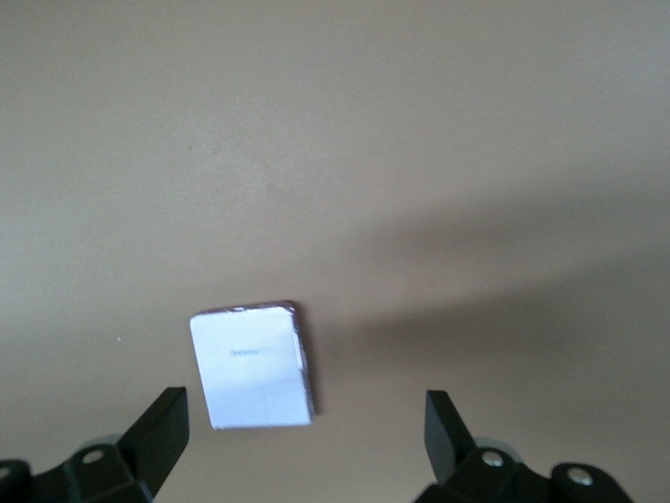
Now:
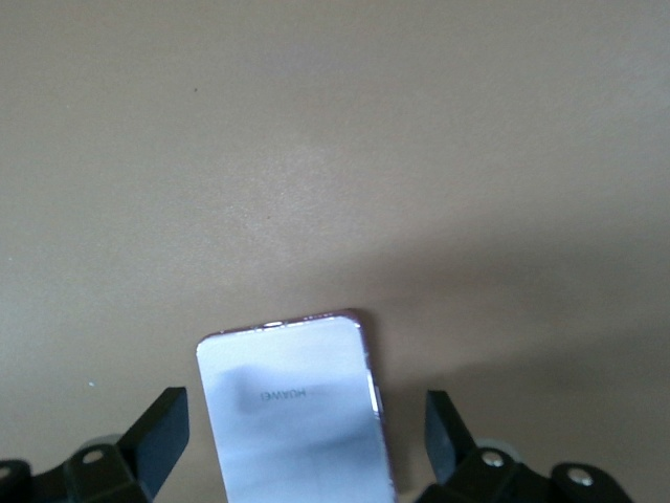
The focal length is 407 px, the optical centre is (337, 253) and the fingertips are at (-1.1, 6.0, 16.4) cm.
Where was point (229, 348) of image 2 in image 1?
[211, 323]
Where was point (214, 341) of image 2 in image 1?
[201, 317]
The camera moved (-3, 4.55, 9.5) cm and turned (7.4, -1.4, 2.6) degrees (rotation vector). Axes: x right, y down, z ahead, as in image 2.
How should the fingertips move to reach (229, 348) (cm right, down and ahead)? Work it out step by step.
Same point in image 1: (211, 323)
Lens distortion: small
Corrected for the turn = (211, 323) rotated by (-7.4, 1.4, -2.6) degrees = (223, 384)
Disparity in y = 384 - 348 = 36 px
Pixels from centre = 384 - 253 = 131 px
Depth = (focal length * move down - pixels from centre * move ahead) / disparity = (407 * 4.55 - 131 * 9.5) / 36 = (1851.85 - 1244.5) / 36 = 607.35 / 36 = 16.9 cm
Right of the camera = (x - centre x) * depth / focal length = (229 - 337) * 16.9 / 407 = -4.5 cm
Down from the camera = (y - centre y) * depth / focal length = (348 - 253) * 16.9 / 407 = 3.9 cm
Offset = (right, down, depth) - fingertips = (-4.5, 3.9, 16.9) - (-1.1, 6.0, 16.4) = (-3.4, -2.1, 0.5) cm
If I closed now, would that point be between the fingertips? no
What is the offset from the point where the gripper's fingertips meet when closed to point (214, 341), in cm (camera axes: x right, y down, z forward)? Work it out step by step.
Same point in image 1: (201, 317)
Lens distortion: small
Corrected for the turn = (201, 317) rotated by (-7.4, 1.4, -2.6) degrees = (212, 378)
Disparity in y = 378 - 341 = 37 px
Pixels from centre = 378 - 253 = 125 px
Depth = (focal length * move down - pixels from centre * move ahead) / disparity = (407 * 4.55 - 125 * 9.5) / 37 = (1851.85 - 1187.5) / 37 = 664.35 / 37 = 18.0 cm
Right of the camera = (x - centre x) * depth / focal length = (214 - 337) * 18.0 / 407 = -5.4 cm
Down from the camera = (y - centre y) * depth / focal length = (341 - 253) * 18.0 / 407 = 3.9 cm
Offset = (right, down, depth) - fingertips = (-5.4, 3.9, 18.0) - (-1.1, 6.0, 16.4) = (-4.3, -2.1, 1.6) cm
If I closed now, would that point be between the fingertips? no
